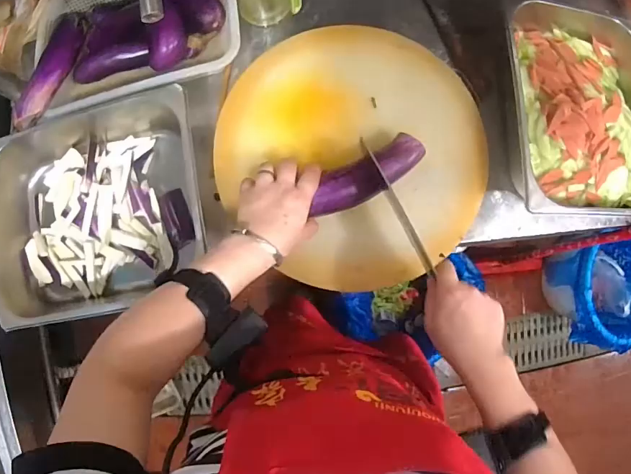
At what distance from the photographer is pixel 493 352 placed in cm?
38.8

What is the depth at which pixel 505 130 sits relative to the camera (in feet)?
1.909

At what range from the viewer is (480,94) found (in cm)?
58.1

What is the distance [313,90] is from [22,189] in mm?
454

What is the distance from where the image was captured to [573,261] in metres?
1.125

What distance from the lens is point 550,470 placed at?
328 mm

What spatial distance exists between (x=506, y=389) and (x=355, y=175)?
30.0cm

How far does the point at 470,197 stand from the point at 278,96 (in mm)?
291

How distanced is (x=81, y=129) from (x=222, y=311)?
35.9 cm

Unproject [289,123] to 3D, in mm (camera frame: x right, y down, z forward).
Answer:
(-35, -152, 578)

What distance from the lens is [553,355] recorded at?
1.400 metres

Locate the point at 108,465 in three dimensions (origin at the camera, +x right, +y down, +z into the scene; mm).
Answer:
(-140, 148, 242)

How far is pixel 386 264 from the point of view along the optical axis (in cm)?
55.7

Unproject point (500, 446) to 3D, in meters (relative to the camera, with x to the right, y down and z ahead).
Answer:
(0.173, 0.196, 0.356)

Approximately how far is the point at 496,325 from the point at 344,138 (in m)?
0.307

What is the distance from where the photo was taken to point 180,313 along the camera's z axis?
1.256ft

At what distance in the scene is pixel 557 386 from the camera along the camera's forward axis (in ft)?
4.651
